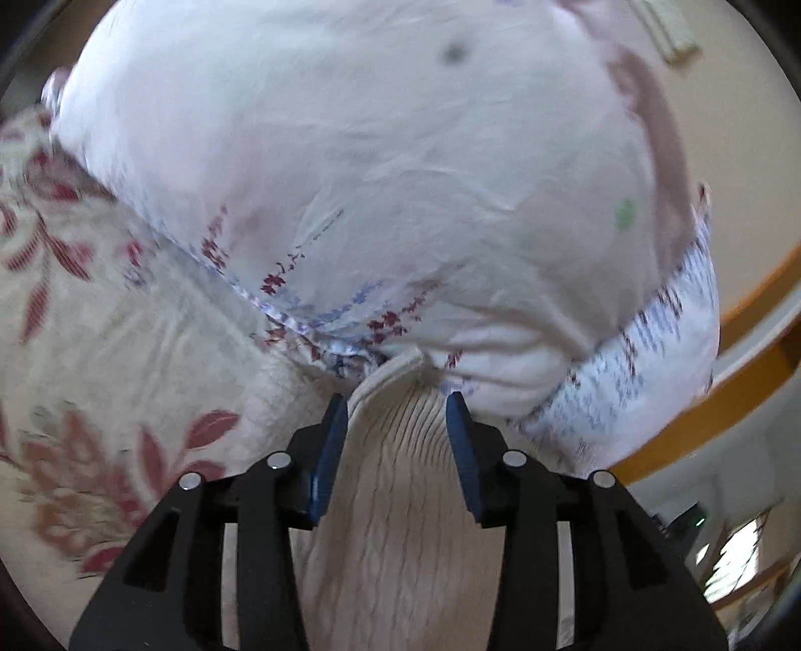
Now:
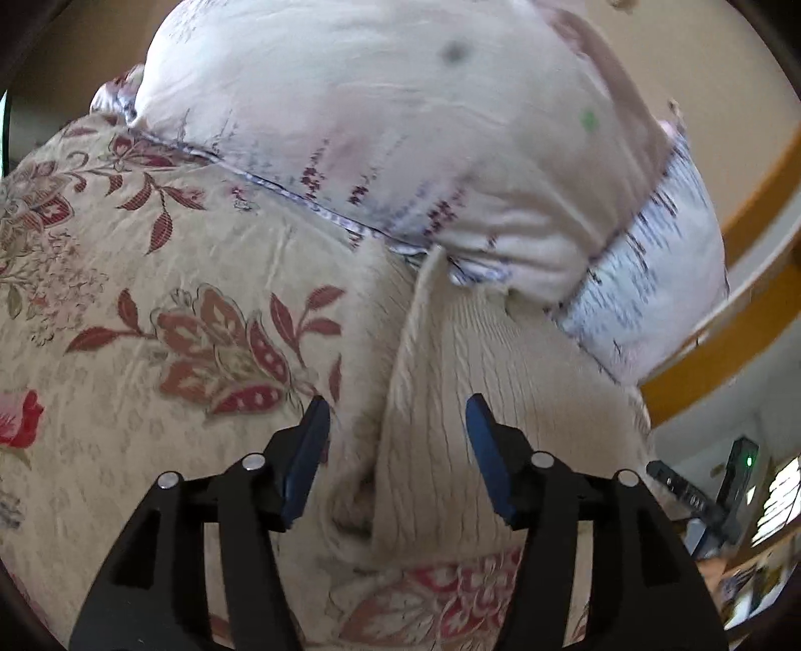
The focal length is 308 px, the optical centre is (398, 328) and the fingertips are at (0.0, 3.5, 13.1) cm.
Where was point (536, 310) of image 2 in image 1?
[498, 419]
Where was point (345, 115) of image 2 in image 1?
[251, 172]
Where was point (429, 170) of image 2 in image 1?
[374, 268]
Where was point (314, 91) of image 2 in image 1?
[214, 128]
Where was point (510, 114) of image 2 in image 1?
[518, 195]
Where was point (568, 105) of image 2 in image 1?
[605, 191]
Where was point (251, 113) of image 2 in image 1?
[139, 153]
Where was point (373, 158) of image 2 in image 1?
[291, 241]
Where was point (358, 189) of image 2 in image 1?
[271, 277]
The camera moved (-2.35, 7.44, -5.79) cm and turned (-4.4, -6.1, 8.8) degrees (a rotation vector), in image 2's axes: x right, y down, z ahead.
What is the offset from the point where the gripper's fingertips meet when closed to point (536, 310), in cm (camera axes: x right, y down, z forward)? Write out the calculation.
In image 1: (498, 419)
Lens distortion: too large to triangulate
Depth: about 32.6 cm
Right of the camera: about 15.8 cm
Down from the camera: about -2.1 cm
From the fingertips = (right, down, depth) - fingertips = (15.8, -2.1, 32.6) - (0.0, 3.5, 13.1) = (15.8, -5.6, 19.5) cm
Would closing now pinch that exact spot? no
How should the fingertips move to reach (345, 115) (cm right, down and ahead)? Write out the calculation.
In image 1: (251, 172)
Lens distortion: too large to triangulate
Depth: about 16.2 cm
Right of the camera: about -3.5 cm
Down from the camera: about -13.7 cm
From the fingertips = (right, down, depth) - fingertips = (-3.5, -13.7, 16.2) - (0.0, 3.5, 13.1) = (-3.5, -17.2, 3.1) cm
Would closing now pinch that exact spot? no
